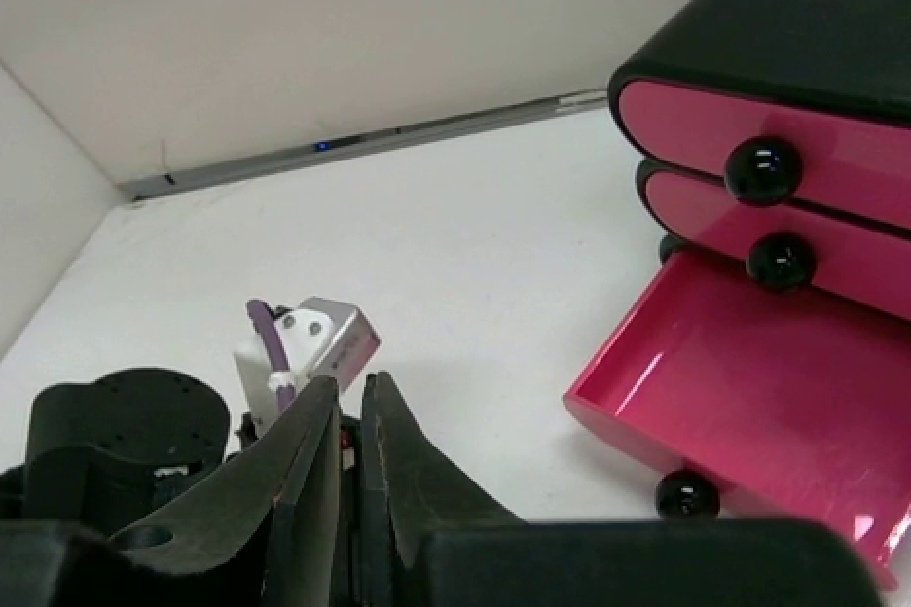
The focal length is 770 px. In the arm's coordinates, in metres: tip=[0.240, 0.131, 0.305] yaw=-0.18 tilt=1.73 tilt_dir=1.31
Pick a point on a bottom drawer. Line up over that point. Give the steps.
Bottom drawer: pixel (828, 411)
Where the gripper would land: below the image
Error right in the image ~ 0.121 m
Error up in the image ~ 0.151 m
Image right, in the arm's axes = (cos(yaw), sin(yaw)) = (cos(-0.18), sin(-0.18)) = (0.984, -0.179)
Image up, in the arm's axes = (-sin(yaw), cos(yaw)) = (0.179, 0.984)
Move = error right * image right + error up * image up = 0.121 * (0.984, -0.179) + 0.151 * (0.179, 0.984) = (0.146, 0.127) m
New position = tip + move = (0.240, 0.131) + (0.146, 0.127) = (0.386, 0.258) m
Length of the move = sqrt(0.146**2 + 0.127**2) = 0.194 m
Lined up before moving (within 0.02 m)? 0.194 >= 0.02, so no
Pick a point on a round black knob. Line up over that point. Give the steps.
Round black knob: pixel (762, 168)
Where the gripper would land: below the image
Error right in the image ~ 0.121 m
Error up in the image ~ 0.177 m
Image right, in the arm's axes = (cos(yaw), sin(yaw)) = (cos(-0.18), sin(-0.18)) = (0.984, -0.179)
Image up, in the arm's axes = (-sin(yaw), cos(yaw)) = (0.179, 0.984)
Move = error right * image right + error up * image up = 0.121 * (0.984, -0.179) + 0.177 * (0.179, 0.984) = (0.151, 0.153) m
New position = tip + move = (0.240, 0.131) + (0.151, 0.153) = (0.391, 0.284) m
Length of the move = sqrt(0.151**2 + 0.153**2) = 0.215 m
Lined up before moving (within 0.02 m)? 0.215 >= 0.02, so no
